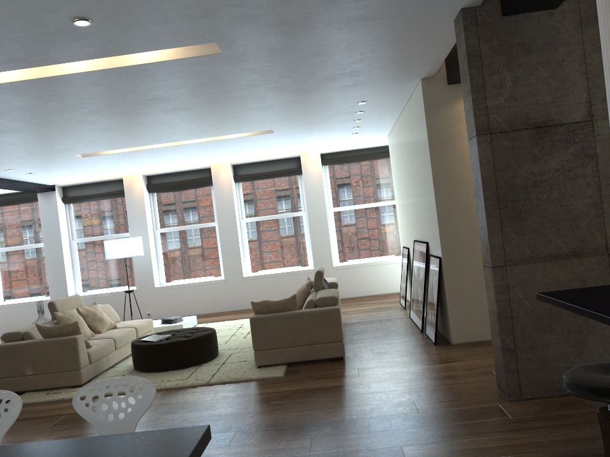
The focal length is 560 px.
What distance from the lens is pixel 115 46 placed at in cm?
419

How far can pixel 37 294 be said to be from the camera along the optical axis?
1204cm

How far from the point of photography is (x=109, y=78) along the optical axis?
4.95 m

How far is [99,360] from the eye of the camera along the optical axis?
22.4 ft

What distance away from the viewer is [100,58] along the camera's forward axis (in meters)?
4.68

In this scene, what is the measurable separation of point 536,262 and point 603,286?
956 mm

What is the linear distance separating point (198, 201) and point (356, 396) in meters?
7.81

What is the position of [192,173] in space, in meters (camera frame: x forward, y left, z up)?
(11.80, 2.37, 1.16)

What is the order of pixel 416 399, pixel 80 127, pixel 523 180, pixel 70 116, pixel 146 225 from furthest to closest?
1. pixel 146 225
2. pixel 80 127
3. pixel 70 116
4. pixel 416 399
5. pixel 523 180

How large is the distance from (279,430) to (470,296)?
118 inches

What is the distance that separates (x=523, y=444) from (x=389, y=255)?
8.17 metres

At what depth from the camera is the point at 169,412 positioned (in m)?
5.01

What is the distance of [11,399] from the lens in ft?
9.45

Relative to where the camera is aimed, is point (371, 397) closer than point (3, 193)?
Yes

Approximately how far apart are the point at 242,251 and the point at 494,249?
314 inches

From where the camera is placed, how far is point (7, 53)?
408cm

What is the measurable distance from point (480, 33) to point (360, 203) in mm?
7504

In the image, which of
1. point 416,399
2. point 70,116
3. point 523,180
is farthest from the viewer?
point 70,116

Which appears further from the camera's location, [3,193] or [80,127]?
[3,193]

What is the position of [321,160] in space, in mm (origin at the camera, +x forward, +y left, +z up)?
(11575, -339, 1395)

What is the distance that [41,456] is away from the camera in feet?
7.05

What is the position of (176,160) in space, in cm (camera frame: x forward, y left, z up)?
(1010, 231, 123)

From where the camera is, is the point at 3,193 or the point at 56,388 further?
the point at 3,193
